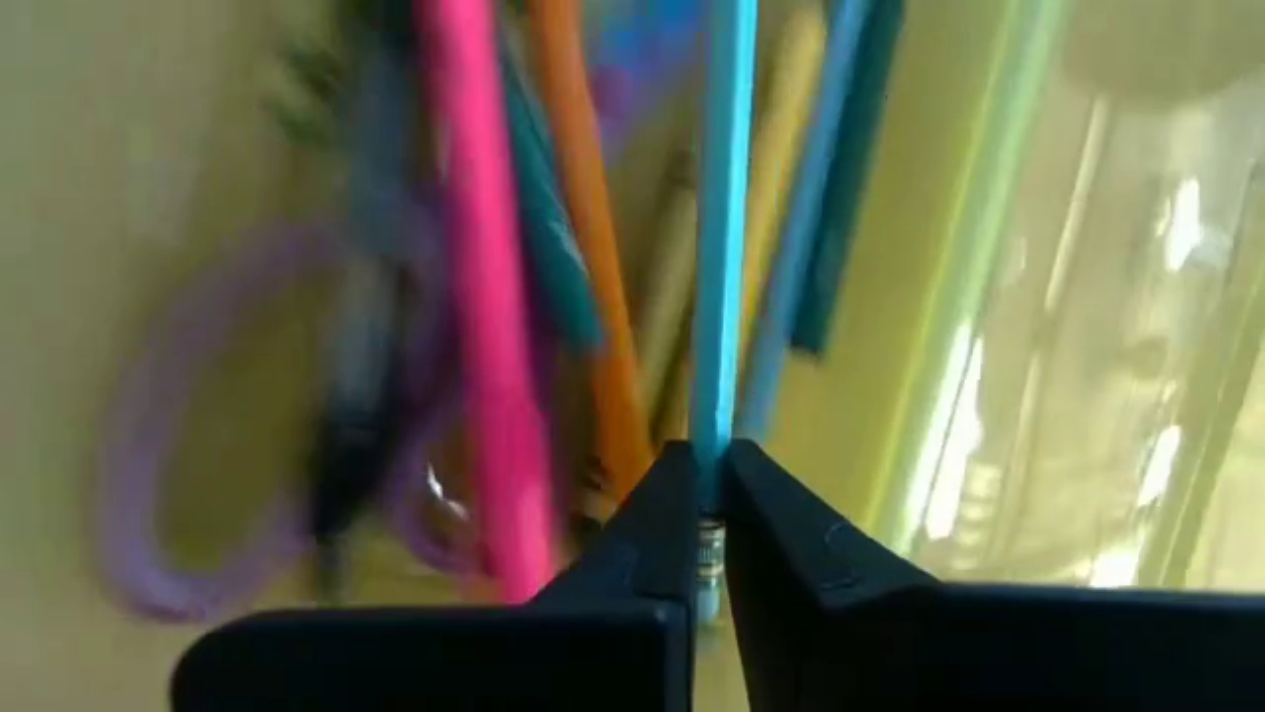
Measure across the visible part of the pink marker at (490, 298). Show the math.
Actual span ≈ 1.1 cm
Opposite edges: (457, 302), (524, 294)
Span in pixels = √((524 - 457)² + (302 - 294)²) = 67 px
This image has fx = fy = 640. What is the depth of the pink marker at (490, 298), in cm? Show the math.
Distance = focal length · actual span / span in pixels = 640 · 1.1 / 67 = 10.5 cm
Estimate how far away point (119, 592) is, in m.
0.123
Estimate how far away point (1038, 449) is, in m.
0.174
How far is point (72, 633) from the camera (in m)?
0.122
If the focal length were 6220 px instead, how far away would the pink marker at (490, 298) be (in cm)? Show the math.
Distance = focal length · actual span / span in pixels = 6220 · 1.1 / 67 = 102.1 cm
